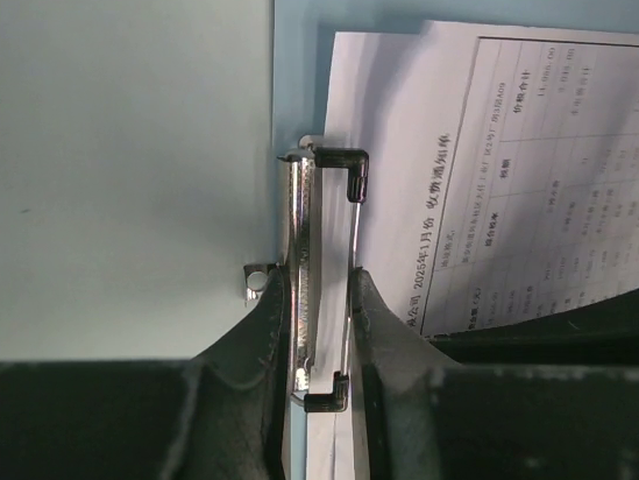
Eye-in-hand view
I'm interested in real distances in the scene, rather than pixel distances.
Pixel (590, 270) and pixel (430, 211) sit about 10.7 cm from each other.
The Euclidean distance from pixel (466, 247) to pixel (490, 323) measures 4.4 cm.
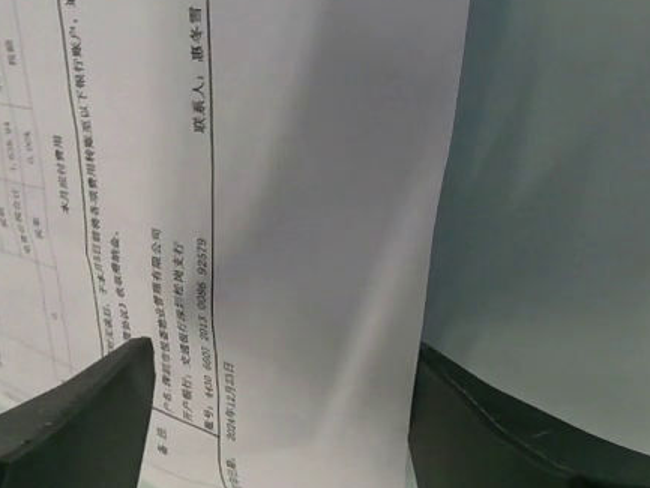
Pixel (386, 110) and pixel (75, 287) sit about 12.7 cm from each other.
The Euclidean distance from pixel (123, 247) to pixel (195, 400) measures 5.5 cm.
